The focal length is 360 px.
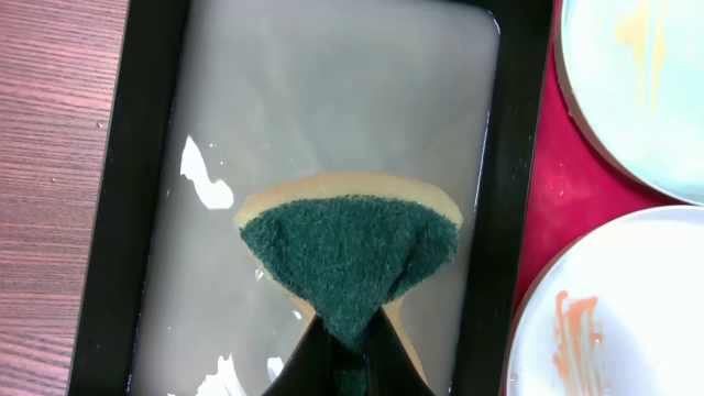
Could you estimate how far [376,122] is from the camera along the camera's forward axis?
197mm

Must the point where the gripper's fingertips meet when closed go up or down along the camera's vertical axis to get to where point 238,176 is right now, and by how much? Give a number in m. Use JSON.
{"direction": "up", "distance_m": 0.046}

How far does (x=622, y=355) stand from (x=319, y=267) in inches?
8.11

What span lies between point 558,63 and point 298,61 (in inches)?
5.70

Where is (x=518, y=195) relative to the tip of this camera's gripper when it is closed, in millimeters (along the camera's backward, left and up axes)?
(-71, -79, 35)

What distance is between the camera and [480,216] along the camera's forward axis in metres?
0.194

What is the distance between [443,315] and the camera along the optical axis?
0.197 m

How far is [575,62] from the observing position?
0.660 feet

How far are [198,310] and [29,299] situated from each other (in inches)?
3.60

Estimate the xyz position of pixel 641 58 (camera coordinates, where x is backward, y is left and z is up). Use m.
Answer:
(-0.203, -0.167, 0.081)

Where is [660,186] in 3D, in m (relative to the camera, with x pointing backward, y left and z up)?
(-0.201, -0.175, 0.007)

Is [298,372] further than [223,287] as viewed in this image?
No

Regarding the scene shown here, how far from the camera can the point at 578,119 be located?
19.9 cm

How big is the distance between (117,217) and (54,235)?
0.063m

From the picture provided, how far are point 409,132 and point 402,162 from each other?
0.056ft

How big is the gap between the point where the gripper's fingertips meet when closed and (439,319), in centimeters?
11.7

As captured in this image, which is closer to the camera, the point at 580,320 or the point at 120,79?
the point at 120,79

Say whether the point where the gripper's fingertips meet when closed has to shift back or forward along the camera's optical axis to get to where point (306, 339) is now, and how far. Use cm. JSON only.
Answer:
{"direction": "back", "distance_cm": 2.1}

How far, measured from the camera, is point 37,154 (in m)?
0.192

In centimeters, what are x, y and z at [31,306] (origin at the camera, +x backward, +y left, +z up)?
(-19.0, 17.3, -5.8)

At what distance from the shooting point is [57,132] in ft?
0.631

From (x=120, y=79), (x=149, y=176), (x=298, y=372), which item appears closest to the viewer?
(x=298, y=372)

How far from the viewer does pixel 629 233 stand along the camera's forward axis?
7.89 inches

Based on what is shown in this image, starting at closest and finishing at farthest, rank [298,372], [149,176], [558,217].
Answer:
1. [298,372]
2. [149,176]
3. [558,217]

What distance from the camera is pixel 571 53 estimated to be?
0.658ft

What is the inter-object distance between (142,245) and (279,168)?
81 millimetres

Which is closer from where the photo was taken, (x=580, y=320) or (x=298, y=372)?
(x=298, y=372)
